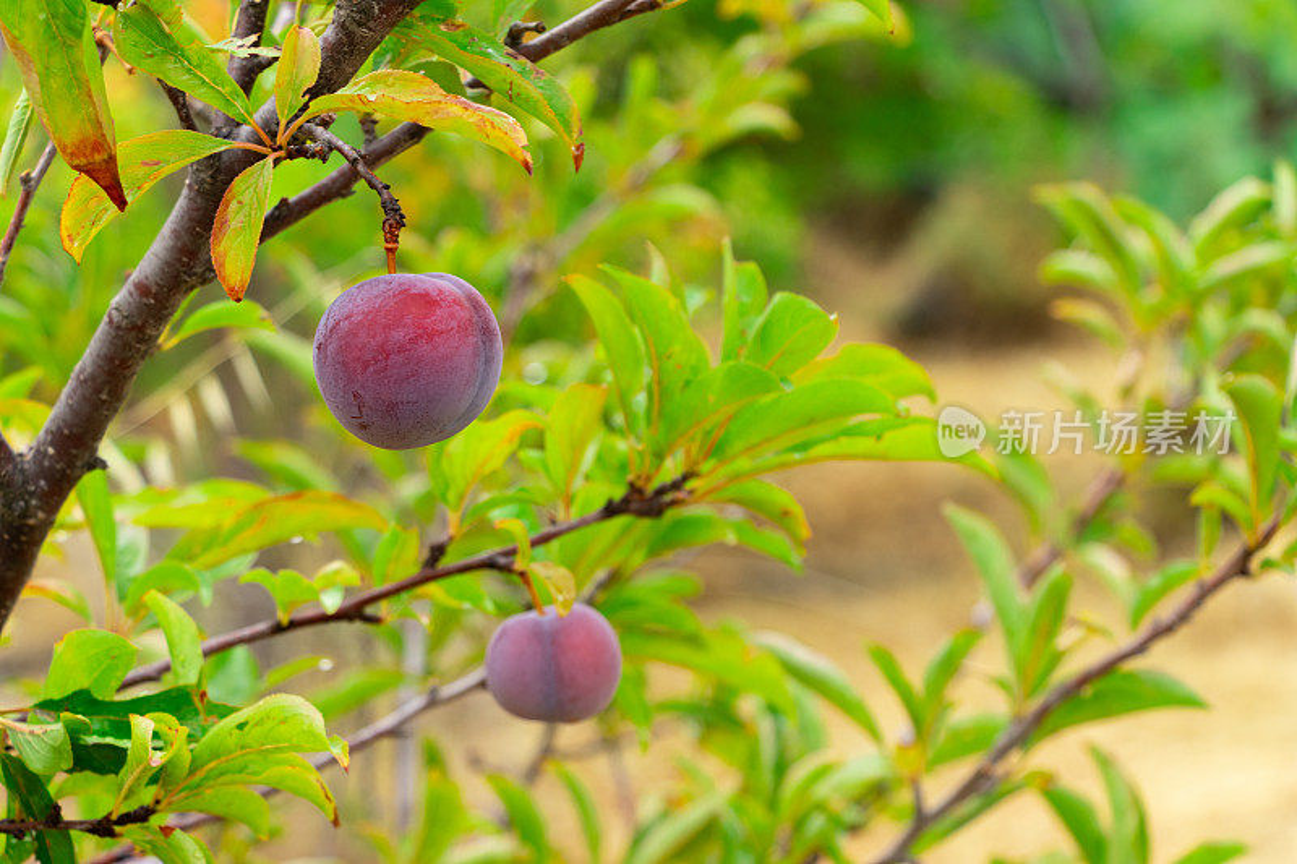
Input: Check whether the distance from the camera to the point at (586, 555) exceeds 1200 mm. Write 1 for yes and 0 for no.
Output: 0
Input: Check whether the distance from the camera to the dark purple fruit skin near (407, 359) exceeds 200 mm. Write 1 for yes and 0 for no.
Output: 1
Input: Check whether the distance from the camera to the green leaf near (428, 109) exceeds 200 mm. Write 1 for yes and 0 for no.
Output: 1
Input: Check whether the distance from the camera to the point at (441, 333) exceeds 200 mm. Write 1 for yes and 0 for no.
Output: 1
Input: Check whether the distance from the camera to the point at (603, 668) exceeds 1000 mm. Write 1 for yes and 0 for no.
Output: 0
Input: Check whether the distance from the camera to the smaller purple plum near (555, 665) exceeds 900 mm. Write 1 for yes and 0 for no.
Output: 0
